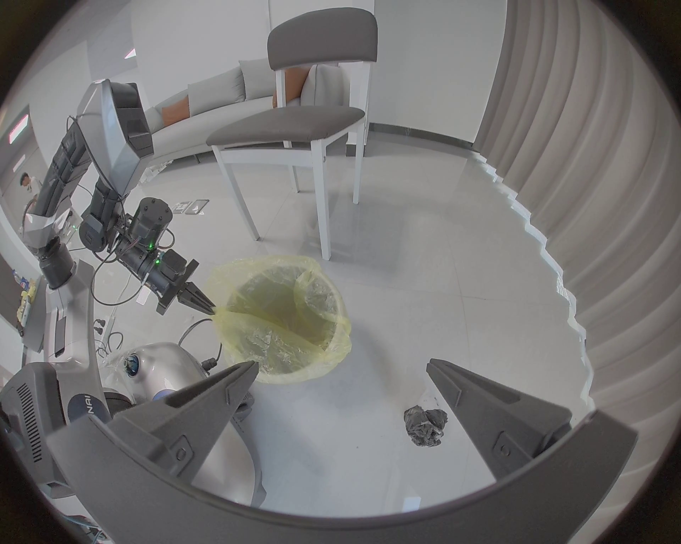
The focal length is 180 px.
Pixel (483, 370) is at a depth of 432 mm.
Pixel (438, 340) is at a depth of 498 mm.
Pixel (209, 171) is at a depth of 1167 mm.
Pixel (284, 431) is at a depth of 378 mm.
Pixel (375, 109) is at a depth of 1346 mm.
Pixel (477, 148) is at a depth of 1356 mm.
